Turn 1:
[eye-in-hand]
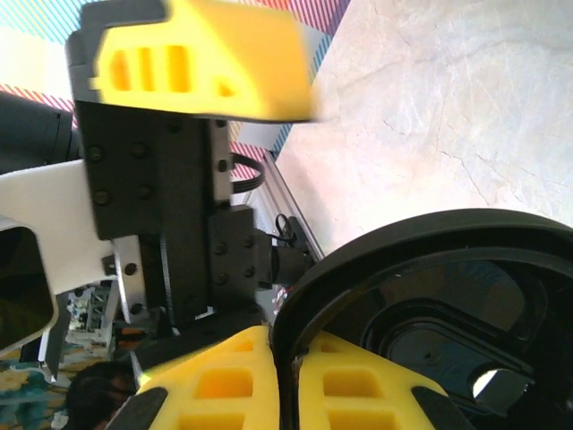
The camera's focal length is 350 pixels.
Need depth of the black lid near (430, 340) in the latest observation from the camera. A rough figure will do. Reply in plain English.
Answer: The black lid near (430, 340) in the latest observation sits about 10 centimeters away.
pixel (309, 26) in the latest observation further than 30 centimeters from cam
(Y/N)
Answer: Y
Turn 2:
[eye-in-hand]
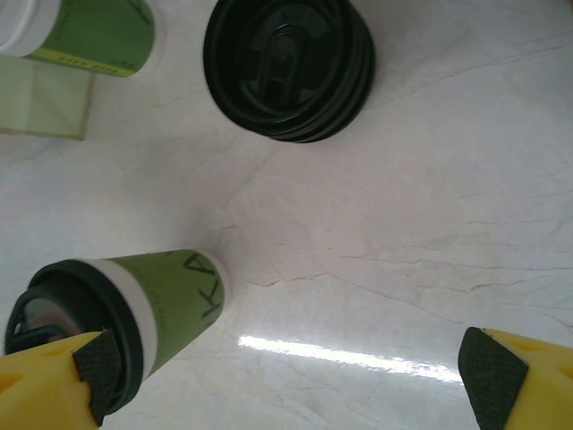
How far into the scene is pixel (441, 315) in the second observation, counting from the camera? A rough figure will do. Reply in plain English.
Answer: The camera is 22 centimeters from pixel (441, 315) in the second observation.
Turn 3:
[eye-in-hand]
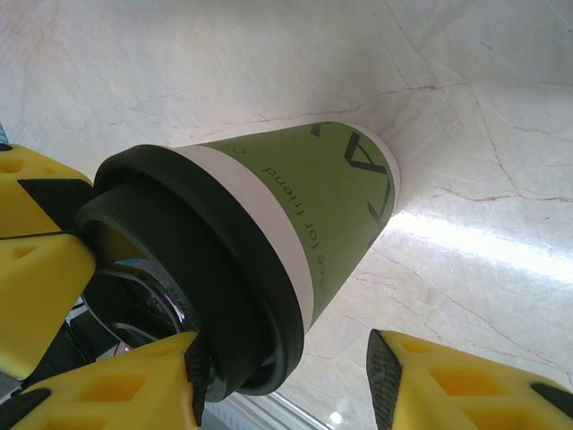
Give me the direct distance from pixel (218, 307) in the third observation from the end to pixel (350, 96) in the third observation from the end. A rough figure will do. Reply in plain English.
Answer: approx 46 centimeters
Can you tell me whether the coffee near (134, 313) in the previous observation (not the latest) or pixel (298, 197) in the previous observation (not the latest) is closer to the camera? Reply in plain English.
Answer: The coffee near (134, 313) in the previous observation (not the latest), it seems.
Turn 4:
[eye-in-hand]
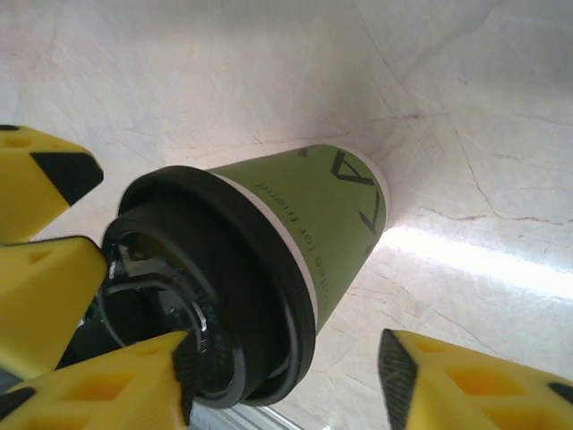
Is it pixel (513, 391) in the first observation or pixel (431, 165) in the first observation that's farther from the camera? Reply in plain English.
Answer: Pixel (431, 165) in the first observation is the farther one.
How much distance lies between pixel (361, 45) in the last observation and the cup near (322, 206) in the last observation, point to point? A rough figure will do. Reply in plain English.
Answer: It comes to 9 centimeters.
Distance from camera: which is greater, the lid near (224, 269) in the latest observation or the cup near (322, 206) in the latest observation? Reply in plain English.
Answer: The cup is farther.
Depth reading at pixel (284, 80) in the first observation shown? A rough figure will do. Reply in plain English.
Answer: The camera is 7 centimeters from pixel (284, 80) in the first observation shown.
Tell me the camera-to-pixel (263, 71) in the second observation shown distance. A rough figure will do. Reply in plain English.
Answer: Pixel (263, 71) in the second observation shown sits about 21 centimeters away.
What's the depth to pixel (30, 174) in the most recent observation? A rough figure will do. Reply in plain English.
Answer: Around 14 centimeters.
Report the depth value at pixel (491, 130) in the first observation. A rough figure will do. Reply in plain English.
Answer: That's 34 centimeters.
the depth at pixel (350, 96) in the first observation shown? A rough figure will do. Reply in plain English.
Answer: Maybe 55 centimeters.
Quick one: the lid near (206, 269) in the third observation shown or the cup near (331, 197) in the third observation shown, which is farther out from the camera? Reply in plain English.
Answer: The cup is more distant.
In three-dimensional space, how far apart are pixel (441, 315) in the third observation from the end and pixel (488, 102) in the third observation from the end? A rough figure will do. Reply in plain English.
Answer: Roughly 13 centimeters in a straight line.
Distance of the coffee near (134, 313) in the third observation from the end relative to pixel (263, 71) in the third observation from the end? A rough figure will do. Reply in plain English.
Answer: About 15 centimeters.
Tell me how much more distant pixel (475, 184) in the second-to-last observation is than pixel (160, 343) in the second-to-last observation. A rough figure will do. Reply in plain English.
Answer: It's 7 centimeters deeper.
